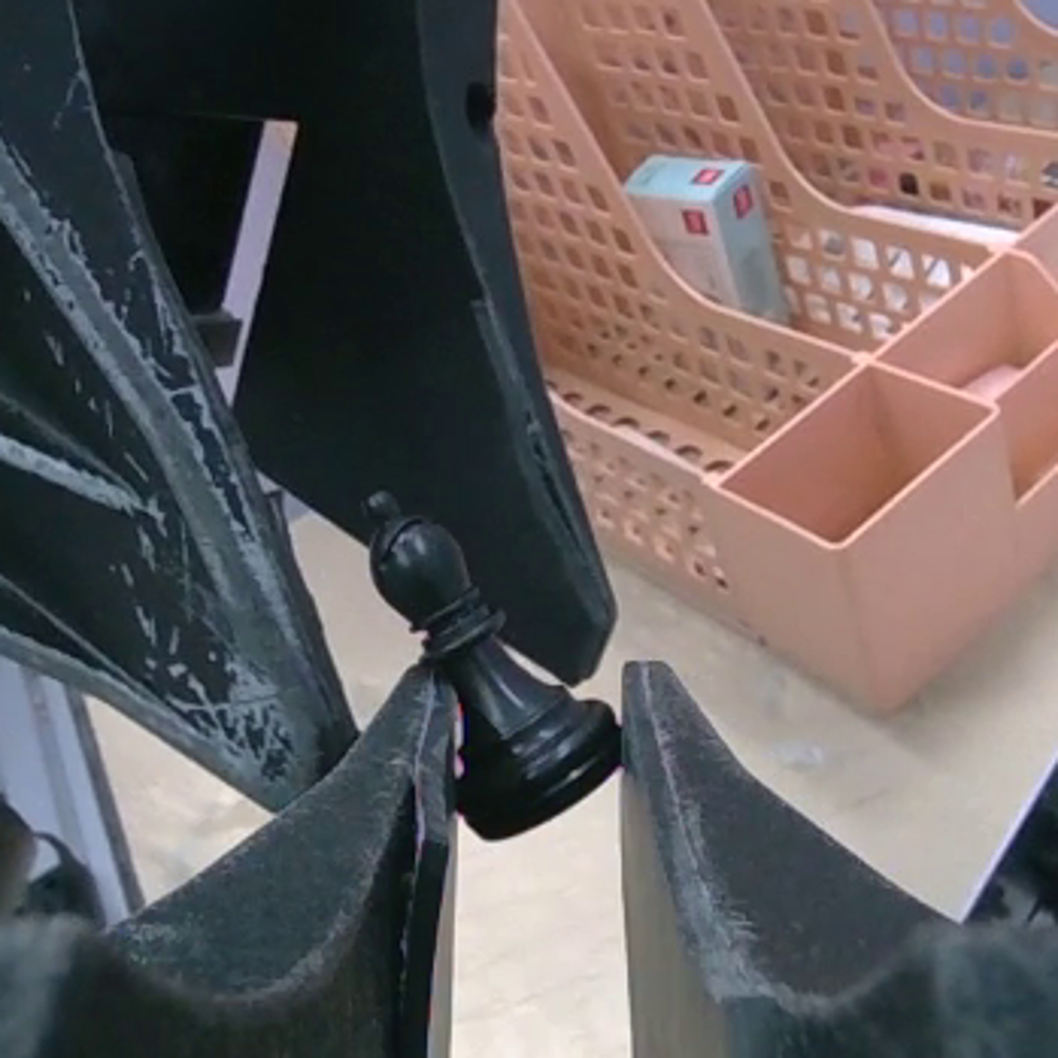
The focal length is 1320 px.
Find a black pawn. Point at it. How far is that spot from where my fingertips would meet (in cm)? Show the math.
Where the fingertips would meet: at (541, 690), depth ≈ 15.0 cm
Black pawn: at (544, 738), depth ≈ 13.3 cm
Forward = object depth - fingertip depth = 13.3 - 15.0 = -1.7 cm
Right of the fingertips ≈ 0.0 cm
Down from the fingertips ≈ 0.3 cm
Straight-line distance = sqrt(forward^2 + right^2 + down^2) = sqrt((-1.7)^2 + 0.0^2 + 0.3^2) = 1.7 cm
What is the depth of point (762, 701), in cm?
51.2
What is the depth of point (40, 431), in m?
0.14
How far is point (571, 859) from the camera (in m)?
0.49
